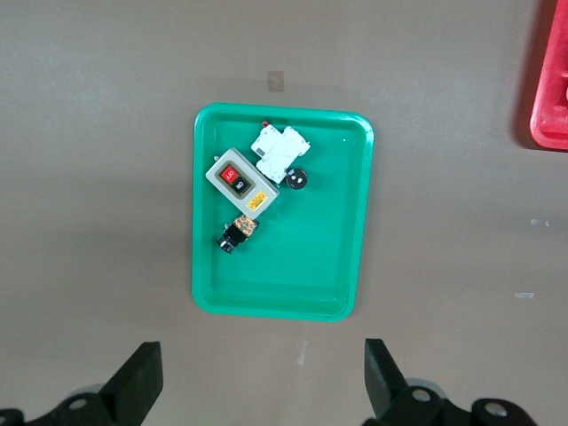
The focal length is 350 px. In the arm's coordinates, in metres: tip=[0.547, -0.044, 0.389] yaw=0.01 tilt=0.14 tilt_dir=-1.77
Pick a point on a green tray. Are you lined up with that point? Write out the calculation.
Green tray: at (346, 265)
Going straight down, the gripper lands at: (287, 199)
Gap right in the image ~ 0.094 m
Gap up in the image ~ -0.107 m
Image right, in the arm's axes = (cos(yaw), sin(yaw)) = (cos(0.01), sin(0.01)) = (1.000, 0.010)
Image up, in the arm's axes = (-sin(yaw), cos(yaw)) = (-0.010, 1.000)
Move = gap right * image right + gap up * image up = 0.094 * (1.000, 0.010) + (-0.107) * (-0.010, 1.000) = (0.095, -0.106) m
New position = tip + move = (0.547, -0.044) + (0.095, -0.106) = (0.642, -0.150) m
Length of the move = sqrt(0.095**2 + (-0.106)**2) = 0.142 m
Lined up (within 0.02 m)? 0.142 >= 0.02, so no
